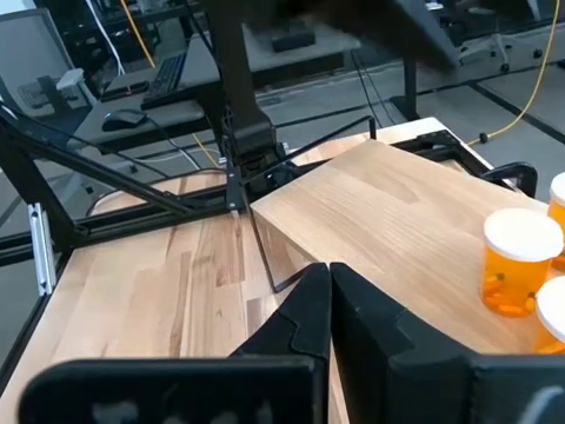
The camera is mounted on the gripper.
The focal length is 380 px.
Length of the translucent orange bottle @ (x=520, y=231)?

7.5 centimetres

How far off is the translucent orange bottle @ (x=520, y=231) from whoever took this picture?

24.4 centimetres

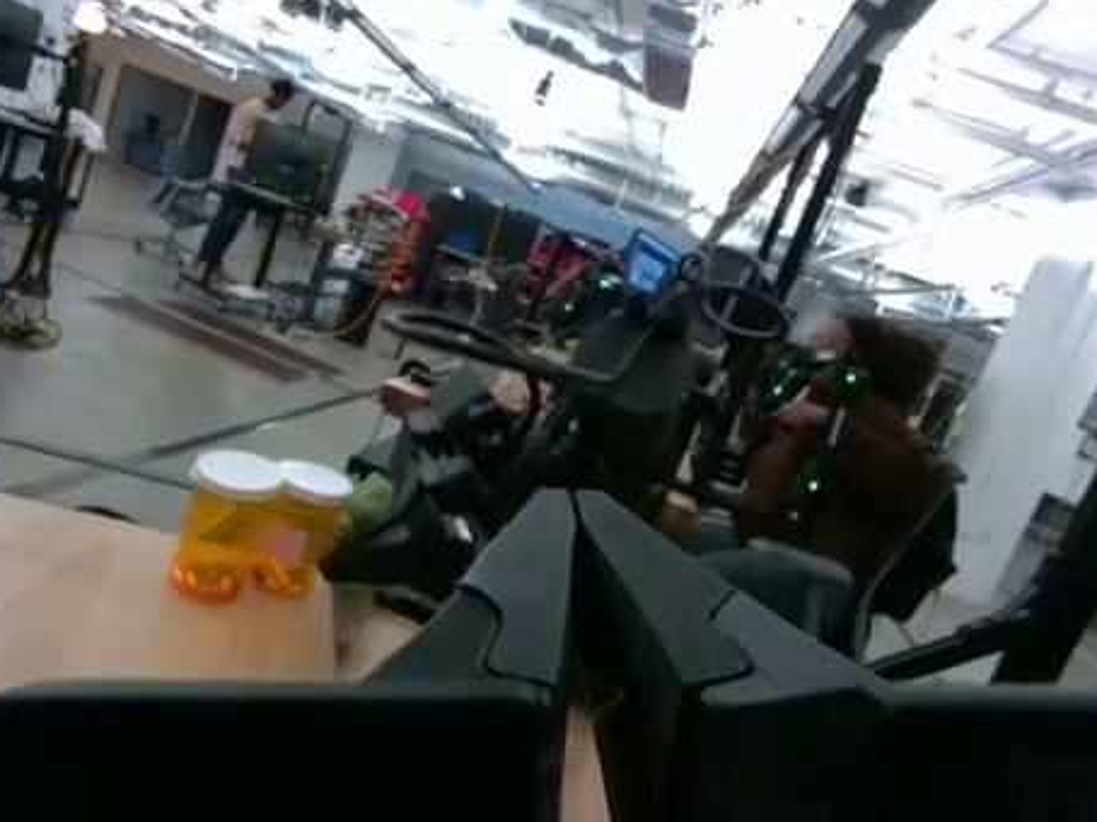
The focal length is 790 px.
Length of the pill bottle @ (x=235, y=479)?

8.0 centimetres

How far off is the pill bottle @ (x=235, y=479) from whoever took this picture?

40.5 centimetres

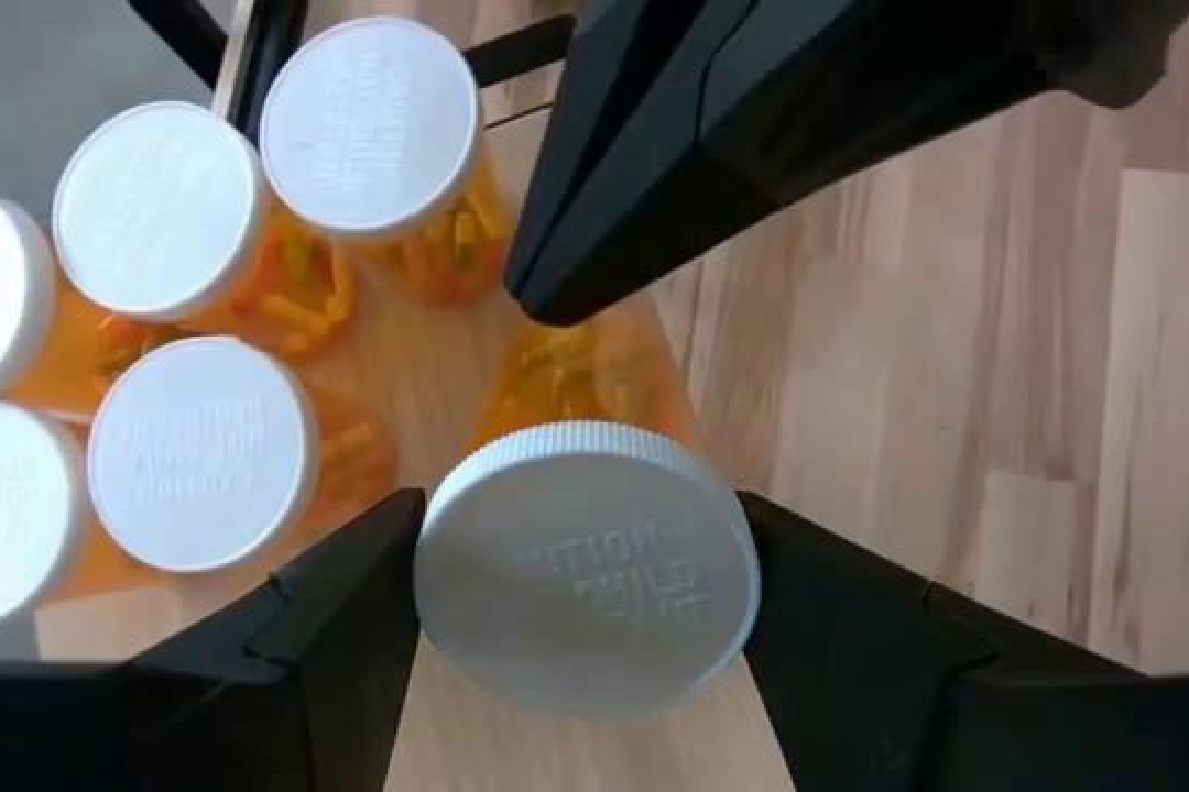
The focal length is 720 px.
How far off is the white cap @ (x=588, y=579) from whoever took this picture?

8.9 centimetres

